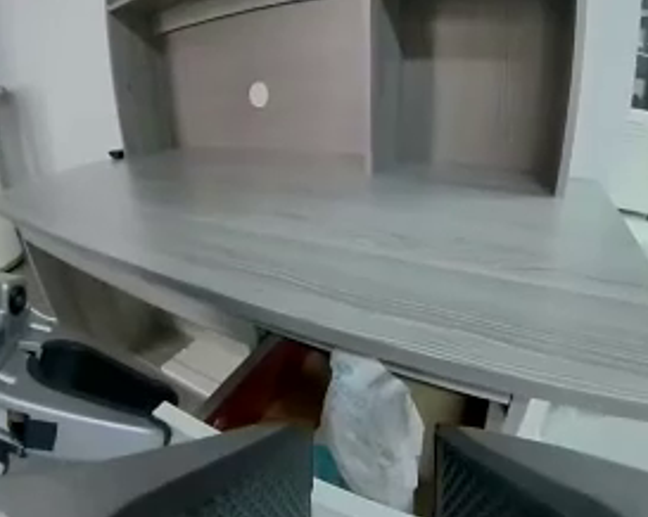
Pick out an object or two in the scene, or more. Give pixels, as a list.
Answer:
- bag [371, 430]

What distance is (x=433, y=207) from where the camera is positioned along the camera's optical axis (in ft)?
1.15

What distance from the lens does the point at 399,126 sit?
539 millimetres

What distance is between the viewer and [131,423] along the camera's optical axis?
0.18 meters

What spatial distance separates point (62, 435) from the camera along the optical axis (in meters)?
0.16

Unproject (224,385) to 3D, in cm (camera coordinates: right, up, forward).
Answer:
(-7.7, -9.7, 26.7)

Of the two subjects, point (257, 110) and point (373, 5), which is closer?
point (373, 5)

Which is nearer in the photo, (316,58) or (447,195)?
(447,195)

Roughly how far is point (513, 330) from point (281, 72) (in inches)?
25.05

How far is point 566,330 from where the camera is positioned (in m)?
0.16

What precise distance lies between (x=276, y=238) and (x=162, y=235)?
115 millimetres

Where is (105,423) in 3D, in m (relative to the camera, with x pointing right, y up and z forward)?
(-0.116, -0.085, 0.169)

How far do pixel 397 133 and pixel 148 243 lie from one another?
392mm

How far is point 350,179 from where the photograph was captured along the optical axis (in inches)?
18.54

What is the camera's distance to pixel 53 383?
8.04 inches

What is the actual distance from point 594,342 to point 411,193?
0.909 feet

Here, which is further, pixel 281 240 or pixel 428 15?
pixel 428 15

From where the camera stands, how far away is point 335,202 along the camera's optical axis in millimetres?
380
